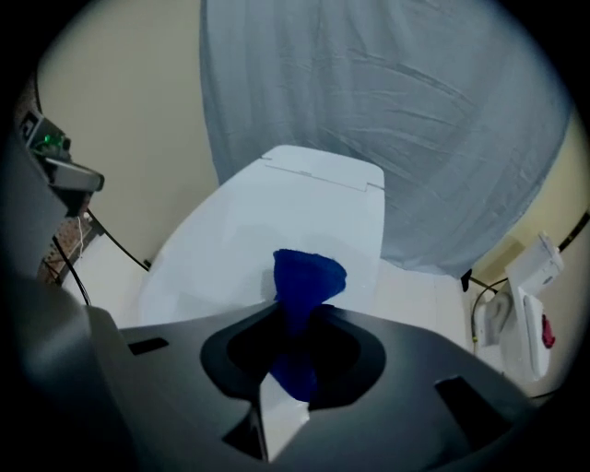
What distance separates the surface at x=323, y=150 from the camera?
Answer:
About 54.6 cm.
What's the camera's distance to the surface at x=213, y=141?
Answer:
About 76.4 cm.
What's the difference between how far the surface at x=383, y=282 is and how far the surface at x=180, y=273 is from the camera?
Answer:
About 48.0 cm.
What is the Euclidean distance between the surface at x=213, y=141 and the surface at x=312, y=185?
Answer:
About 89.9 cm.
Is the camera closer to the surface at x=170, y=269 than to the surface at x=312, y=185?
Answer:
Yes.
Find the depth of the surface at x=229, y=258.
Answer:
About 20.8 cm.
